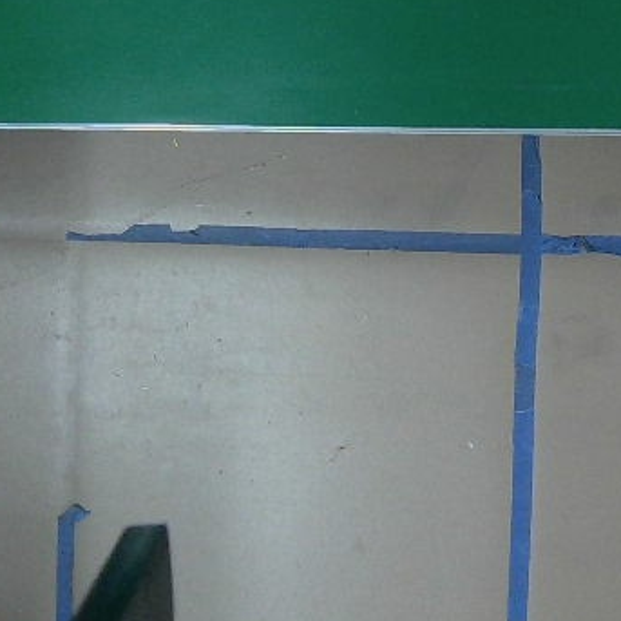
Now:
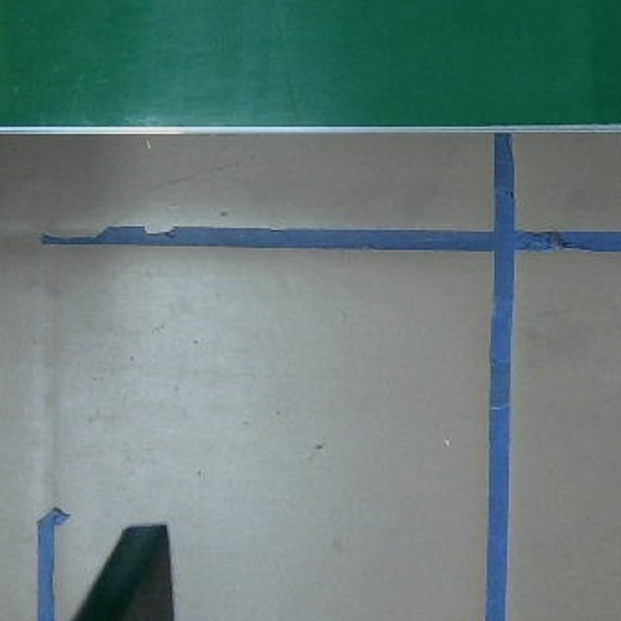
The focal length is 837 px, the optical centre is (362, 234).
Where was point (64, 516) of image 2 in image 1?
[84, 513]
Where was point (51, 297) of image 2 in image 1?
[76, 294]
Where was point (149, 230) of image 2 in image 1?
[175, 228]
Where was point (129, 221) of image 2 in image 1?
[155, 219]
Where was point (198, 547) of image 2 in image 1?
[218, 546]
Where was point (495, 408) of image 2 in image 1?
[518, 412]
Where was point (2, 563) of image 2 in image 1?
[22, 559]
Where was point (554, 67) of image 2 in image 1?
[587, 70]
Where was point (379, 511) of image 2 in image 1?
[400, 513]
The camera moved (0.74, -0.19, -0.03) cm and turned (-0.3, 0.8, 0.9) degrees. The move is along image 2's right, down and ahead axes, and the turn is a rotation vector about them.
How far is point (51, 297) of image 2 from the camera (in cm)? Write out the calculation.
Match in image 1: (76, 294)
Lens distortion: small
With the camera's turn undone = (76, 294) rotated by (0.3, -0.8, -0.9) degrees = (64, 294)
Disparity in x = 64 - 51 = 13 px
Pixels from centre = 64 - 362 = -298 px
Depth = (focal length * move right - pixels from centre * move ahead) / disparity = (837 * 0.74 - (-298) * (-0.03)) / 13 = (619.38 - 8.94) / 13 = 610.44 / 13 = 47.0 cm
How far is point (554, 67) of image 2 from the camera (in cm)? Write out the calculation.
Match in image 1: (587, 70)
Lens distortion: small
With the camera's turn undone = (587, 70) rotated by (0.3, -0.8, -0.9) degrees = (572, 63)
Disparity in x = 572 - 554 = 18 px
Pixels from centre = 572 - 362 = 210 px
Depth = (focal length * move right - pixels from centre * move ahead) / disparity = (837 * 0.74 - 210 * (-0.03)) / 18 = (619.38 - (-6.3)) / 18 = 625.68 / 18 = 34.8 cm
